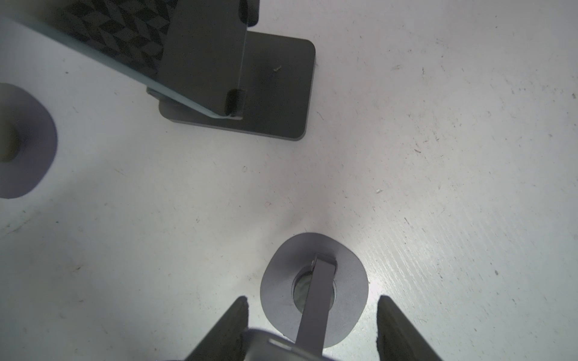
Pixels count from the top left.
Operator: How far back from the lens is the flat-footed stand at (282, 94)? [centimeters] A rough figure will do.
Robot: 15 cm
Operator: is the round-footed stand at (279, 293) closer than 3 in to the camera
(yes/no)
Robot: no
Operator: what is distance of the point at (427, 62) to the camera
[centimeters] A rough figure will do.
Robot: 16 cm
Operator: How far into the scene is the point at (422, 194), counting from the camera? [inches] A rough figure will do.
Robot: 6 in
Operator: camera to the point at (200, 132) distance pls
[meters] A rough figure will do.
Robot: 0.16 m
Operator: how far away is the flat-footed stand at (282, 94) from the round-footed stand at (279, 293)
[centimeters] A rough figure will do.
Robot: 15 cm
